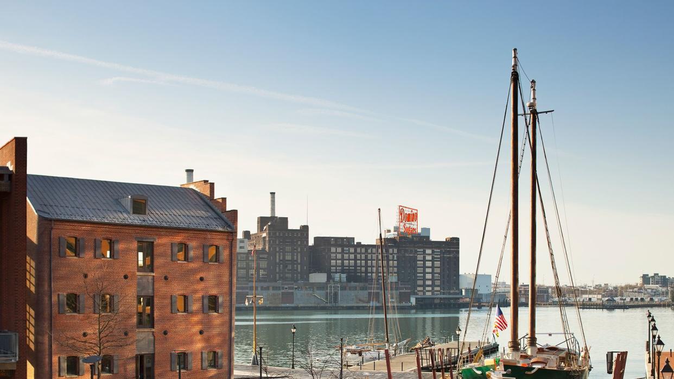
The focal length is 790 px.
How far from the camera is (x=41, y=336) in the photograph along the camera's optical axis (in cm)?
5241

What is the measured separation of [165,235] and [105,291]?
20.2 ft

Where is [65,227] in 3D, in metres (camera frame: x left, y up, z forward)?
(18.64, -2.63, 54.09)

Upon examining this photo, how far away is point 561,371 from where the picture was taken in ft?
135

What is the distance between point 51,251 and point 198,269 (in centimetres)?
1163

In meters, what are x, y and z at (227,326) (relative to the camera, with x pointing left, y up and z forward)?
(8.57, -10.74, 61.75)

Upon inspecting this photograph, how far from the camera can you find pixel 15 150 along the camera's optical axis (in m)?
50.9

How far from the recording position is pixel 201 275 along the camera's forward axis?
6069 cm

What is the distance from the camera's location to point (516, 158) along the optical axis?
160 ft

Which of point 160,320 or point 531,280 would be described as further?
point 160,320

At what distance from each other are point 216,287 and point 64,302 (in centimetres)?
1211

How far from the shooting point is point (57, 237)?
5353 cm

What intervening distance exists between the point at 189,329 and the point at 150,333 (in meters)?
3.08

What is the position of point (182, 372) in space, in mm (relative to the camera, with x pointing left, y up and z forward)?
(11443, -13534, 58406)

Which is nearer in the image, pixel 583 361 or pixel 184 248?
pixel 583 361

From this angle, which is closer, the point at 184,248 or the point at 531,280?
the point at 531,280

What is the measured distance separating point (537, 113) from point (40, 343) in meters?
36.5

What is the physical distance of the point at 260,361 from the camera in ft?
178

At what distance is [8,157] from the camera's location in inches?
2047

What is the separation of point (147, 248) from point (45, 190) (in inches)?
327

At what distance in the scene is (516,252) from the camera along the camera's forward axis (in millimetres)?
47500
